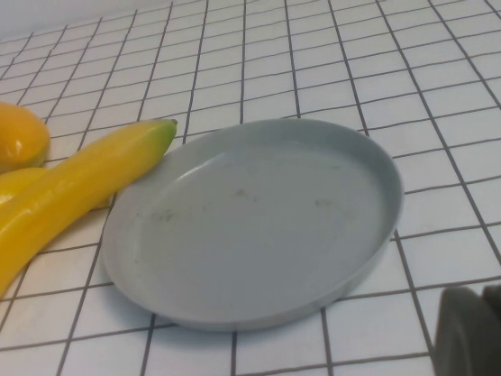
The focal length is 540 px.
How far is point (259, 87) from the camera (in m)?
0.480
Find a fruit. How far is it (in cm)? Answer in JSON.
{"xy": [16, 135], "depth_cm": 42.7}
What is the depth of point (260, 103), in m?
0.460
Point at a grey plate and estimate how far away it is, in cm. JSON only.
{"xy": [257, 221], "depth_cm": 34.1}
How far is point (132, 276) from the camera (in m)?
0.321
